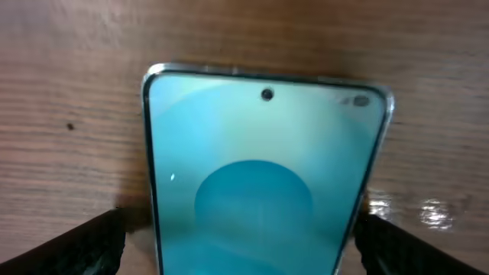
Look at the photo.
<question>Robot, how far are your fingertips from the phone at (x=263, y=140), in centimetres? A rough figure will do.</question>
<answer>~4 centimetres</answer>
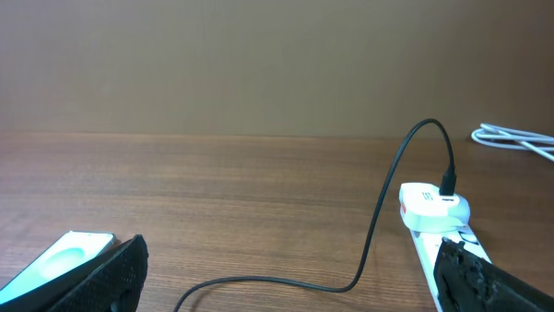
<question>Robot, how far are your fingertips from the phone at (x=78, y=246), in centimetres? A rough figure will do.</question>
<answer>~36 centimetres</answer>
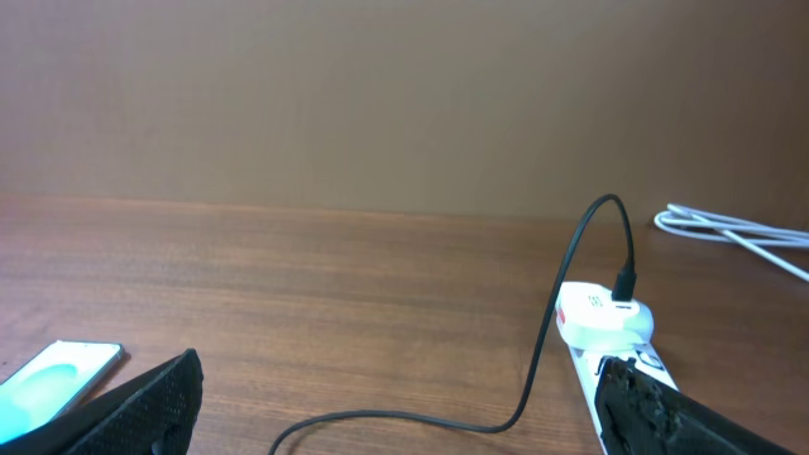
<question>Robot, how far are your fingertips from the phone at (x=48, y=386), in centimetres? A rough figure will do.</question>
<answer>~36 centimetres</answer>
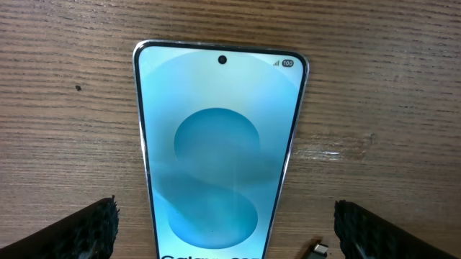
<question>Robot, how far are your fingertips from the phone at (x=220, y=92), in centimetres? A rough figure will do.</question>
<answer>~5 centimetres</answer>
